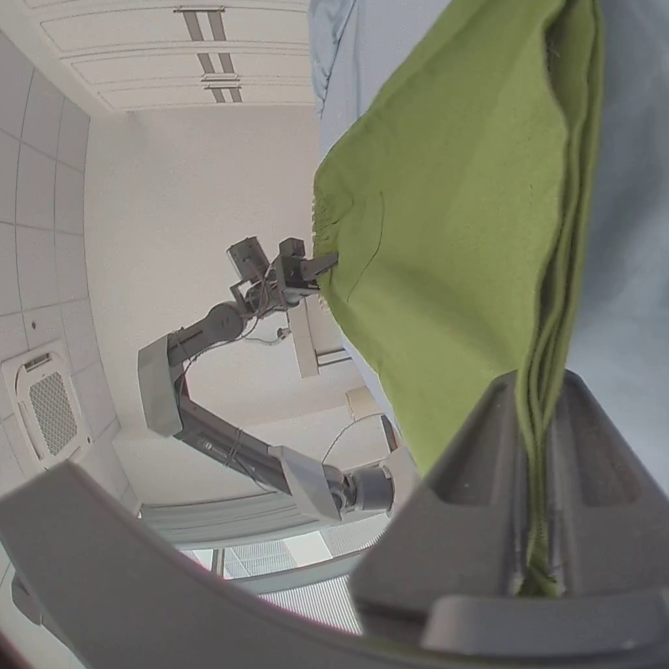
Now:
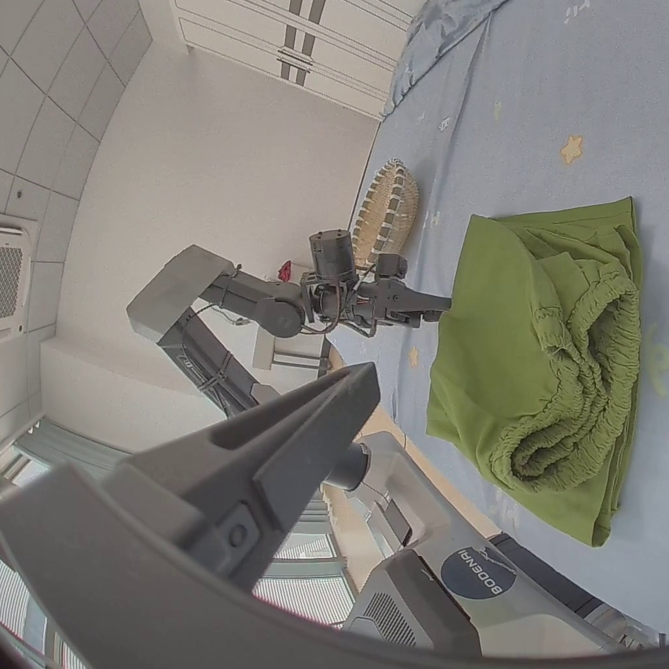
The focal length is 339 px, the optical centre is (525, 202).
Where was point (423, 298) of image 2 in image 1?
moved
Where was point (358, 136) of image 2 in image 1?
[315, 128]
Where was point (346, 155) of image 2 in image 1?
[311, 151]
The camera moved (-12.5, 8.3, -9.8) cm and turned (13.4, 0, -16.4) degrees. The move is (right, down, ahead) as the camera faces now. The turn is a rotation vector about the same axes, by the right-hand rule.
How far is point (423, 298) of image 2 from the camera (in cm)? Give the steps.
Match in image 1: it moved, so can't triangulate
Estimated depth ≈ 40.0 cm
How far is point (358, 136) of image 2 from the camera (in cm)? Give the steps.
Match in image 1: (315, 128)
Lens distortion: too large to triangulate
Estimated depth ≈ 266.3 cm
